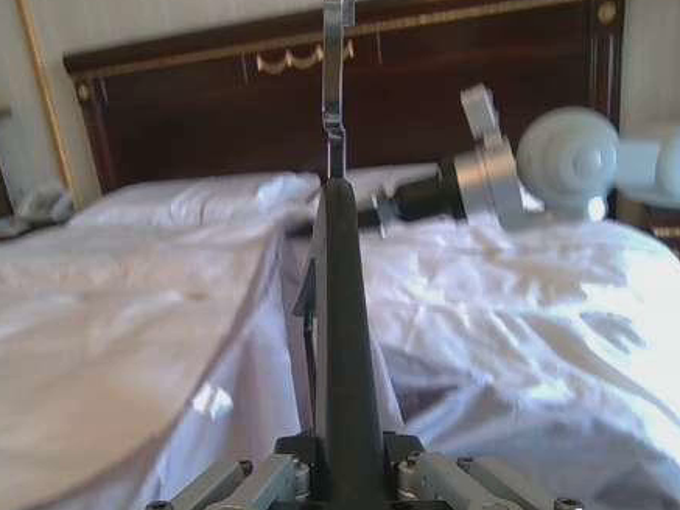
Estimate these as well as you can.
Prompt: From where this photo was taken, how far away is the surface at (181, 24)?
Response: About 2.28 m from the camera.

Prompt: From where this photo was taken, how far away is the surface at (478, 229)?
Response: About 1.27 m from the camera.

Prompt: From where this photo was taken, how far away is the surface at (109, 199)?
Response: About 2.20 m from the camera.

